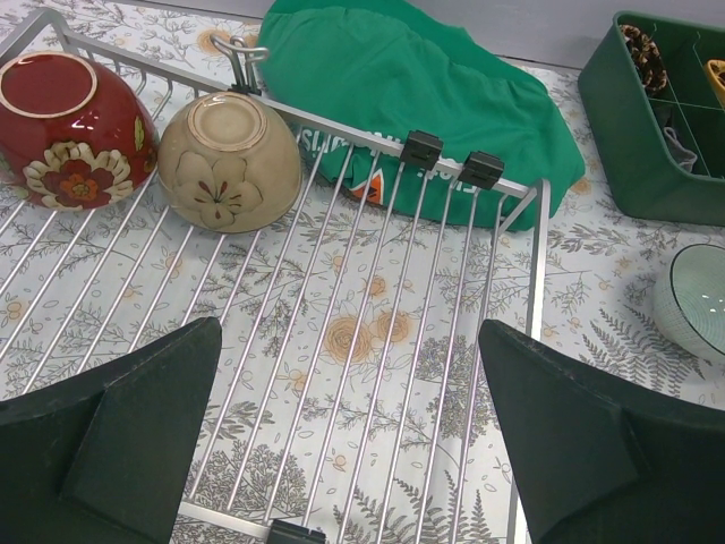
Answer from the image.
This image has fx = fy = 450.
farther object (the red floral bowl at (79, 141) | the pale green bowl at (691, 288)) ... the pale green bowl
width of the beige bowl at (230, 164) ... 0.101 m
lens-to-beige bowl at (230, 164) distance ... 0.299 m
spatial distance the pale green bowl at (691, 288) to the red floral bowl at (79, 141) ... 0.533 m
